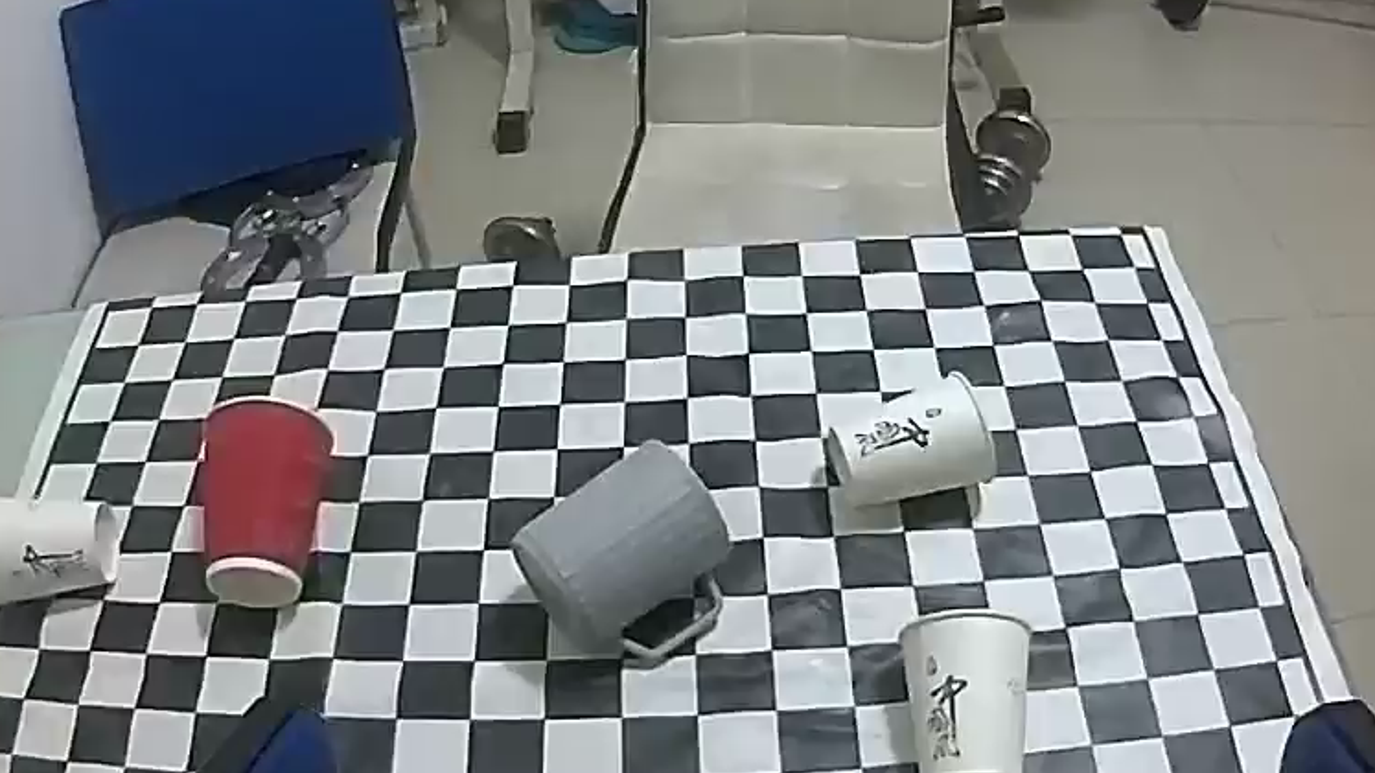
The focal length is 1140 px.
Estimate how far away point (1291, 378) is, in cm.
182.5
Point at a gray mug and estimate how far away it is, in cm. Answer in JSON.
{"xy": [635, 534], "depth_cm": 61.8}
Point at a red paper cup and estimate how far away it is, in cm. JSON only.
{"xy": [267, 451], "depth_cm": 64.7}
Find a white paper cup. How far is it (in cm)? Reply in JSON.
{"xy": [34, 543], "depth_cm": 60.5}
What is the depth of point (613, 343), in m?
0.815
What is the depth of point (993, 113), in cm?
212.6
